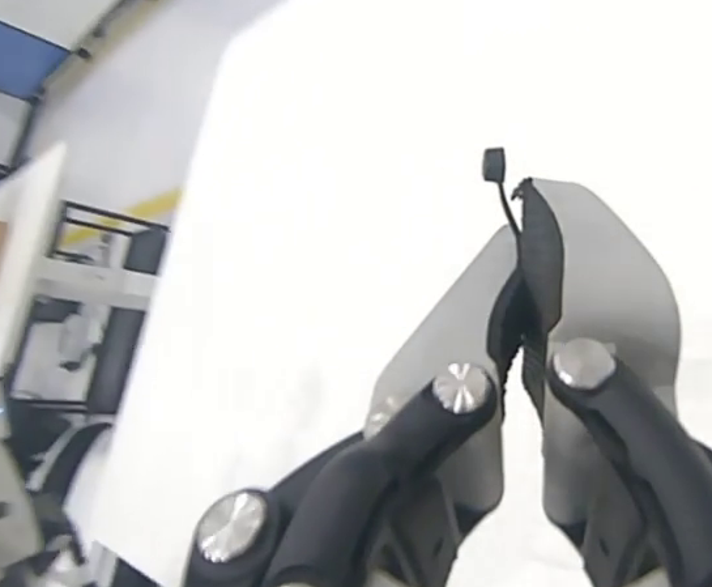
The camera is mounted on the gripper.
[request] So is point (243,205) further from the camera than 300mm, would you say?
Options: No | Yes
[reply] Yes
[request] Which object lies further away from the lens, point (128,256) or point (528,510)?
Options: point (528,510) | point (128,256)
[reply] point (128,256)
[request] Need depth of point (156,67) from the camera.
Options: 5669mm | 3065mm
[reply] 3065mm
[request] At what distance from the camera does point (28,583) appear?
Options: 427mm | 278mm
[reply] 278mm
[request] What's the spatial distance between point (128,256) and point (28,583)?
Options: 2134mm | 1281mm | 769mm | 3556mm
[reply] 2134mm
